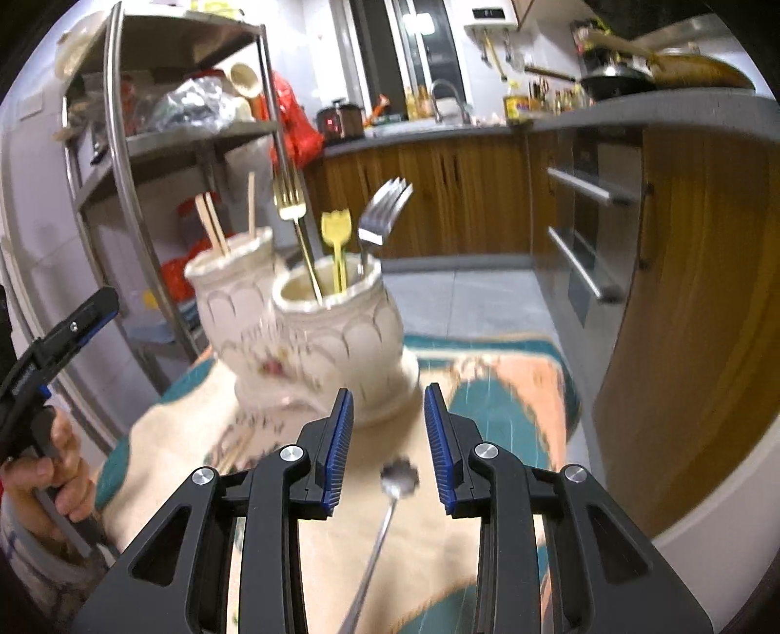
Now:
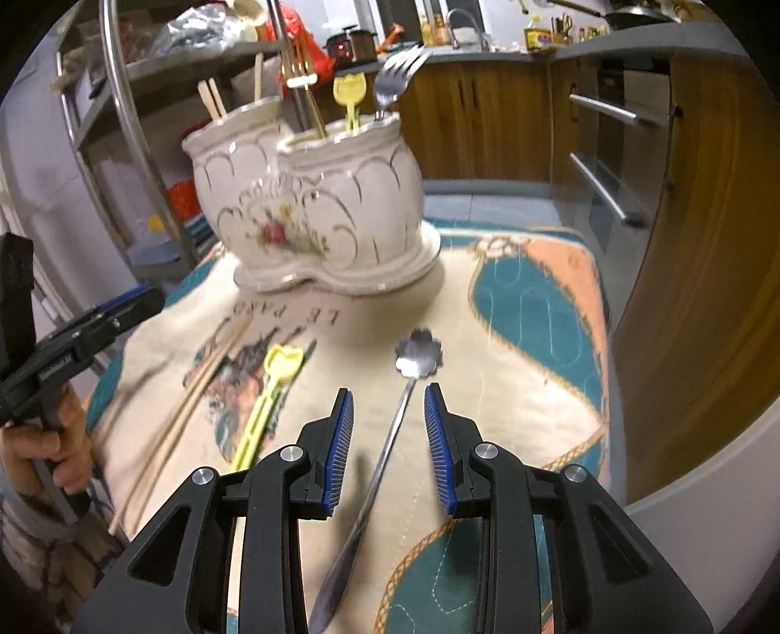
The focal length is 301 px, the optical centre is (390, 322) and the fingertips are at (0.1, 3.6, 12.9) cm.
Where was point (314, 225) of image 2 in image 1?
[309, 370]
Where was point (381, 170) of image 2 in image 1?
[366, 330]
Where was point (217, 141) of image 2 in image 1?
[219, 280]
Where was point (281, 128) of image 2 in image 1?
[275, 267]
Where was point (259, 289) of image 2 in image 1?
[259, 408]
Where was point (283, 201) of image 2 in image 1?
[280, 344]
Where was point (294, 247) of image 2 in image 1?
[290, 378]
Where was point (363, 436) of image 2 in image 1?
[356, 543]
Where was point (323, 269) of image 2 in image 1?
[316, 398]
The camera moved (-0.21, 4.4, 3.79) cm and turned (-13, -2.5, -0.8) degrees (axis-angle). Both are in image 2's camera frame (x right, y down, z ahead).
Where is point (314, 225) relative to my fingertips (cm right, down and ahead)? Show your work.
Match in image 1: (309, 370)
Lens distortion: too large to triangulate
Depth ≈ 16.7 cm
Right of the camera ≈ -4.5 cm
Down from the camera ≈ -5.7 cm
From the fingertips = (right, down, depth) − fingertips = (-4.5, -5.7, 16.7) − (0.1, 3.6, 12.9) = (-4.6, -9.3, 3.8) cm
If I closed now, would that point be between the fingertips? no
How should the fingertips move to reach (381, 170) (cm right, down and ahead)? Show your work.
Match in image 1: (366, 330)
Lens distortion: too large to triangulate
Depth ≈ 15.1 cm
Right of the camera ≈ -0.5 cm
Down from the camera ≈ -8.4 cm
From the fingertips = (right, down, depth) − fingertips = (-0.5, -8.4, 15.1) − (0.1, 3.6, 12.9) = (-0.6, -12.0, 2.2) cm
If I closed now, would that point be between the fingertips? no
